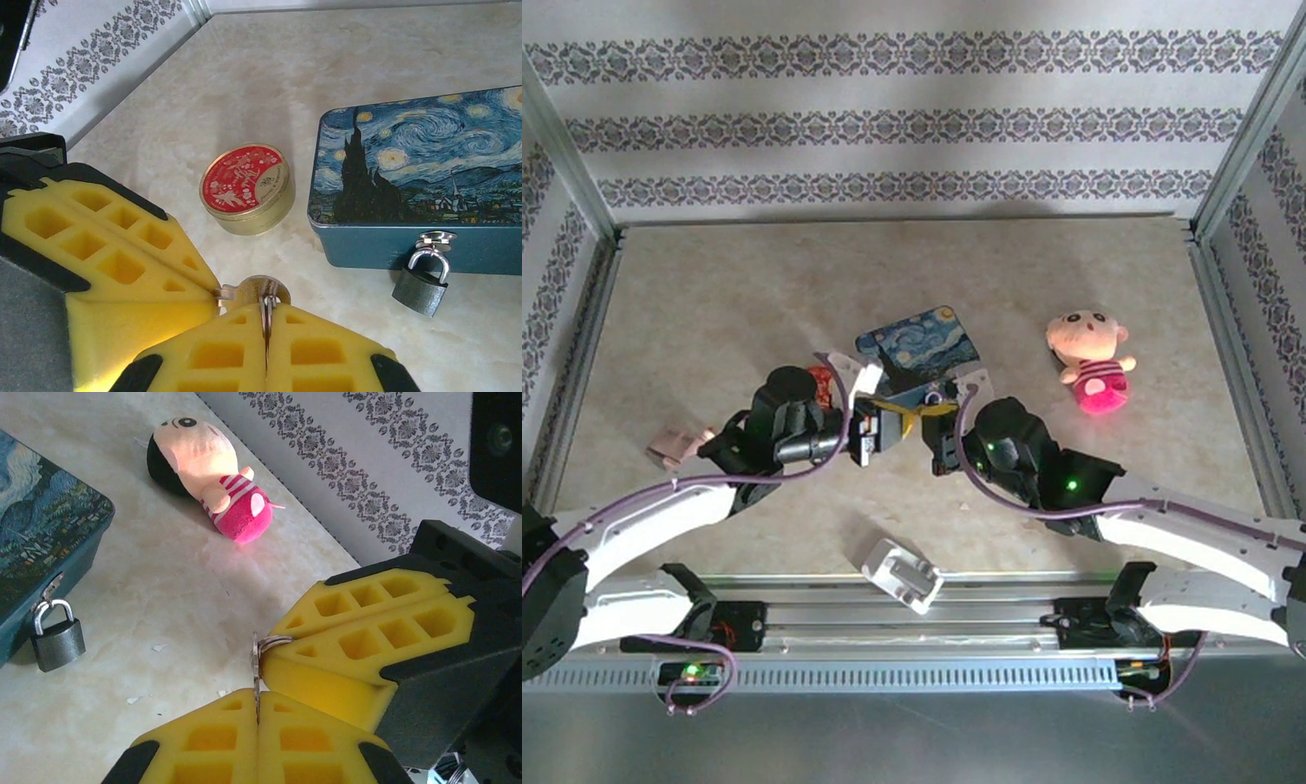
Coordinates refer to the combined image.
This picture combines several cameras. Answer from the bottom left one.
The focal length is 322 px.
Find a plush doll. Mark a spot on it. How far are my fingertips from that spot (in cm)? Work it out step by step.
Where the fingertips would meet: at (258, 708), depth ≈ 9.4 cm
Plush doll: at (209, 475), depth ≈ 37.8 cm
Forward = object depth − fingertip depth = 37.8 − 9.4 = 28.4 cm
Right of the fingertips ≈ -5.6 cm
Down from the fingertips ≈ -17.1 cm
Distance = √(forward² + right² + down²) = √(28.4² + (-5.6)² + (-17.1)²) = 33.6 cm
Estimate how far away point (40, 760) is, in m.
0.20
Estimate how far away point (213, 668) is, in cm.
31.0
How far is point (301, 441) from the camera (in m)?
0.65
